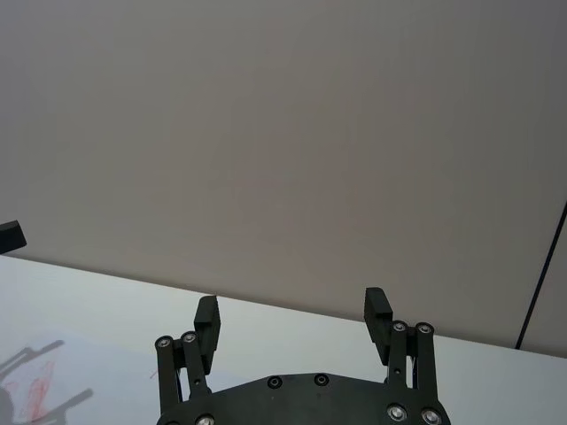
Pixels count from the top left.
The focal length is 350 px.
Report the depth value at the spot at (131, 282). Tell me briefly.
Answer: 0.453 m from the camera.
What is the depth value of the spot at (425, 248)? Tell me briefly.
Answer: Close to 0.398 m.
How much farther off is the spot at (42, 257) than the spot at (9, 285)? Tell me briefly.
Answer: 0.101 m.
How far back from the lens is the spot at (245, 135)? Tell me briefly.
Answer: Estimated at 0.394 m.
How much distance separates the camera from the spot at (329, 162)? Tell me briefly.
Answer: 0.384 m or so.
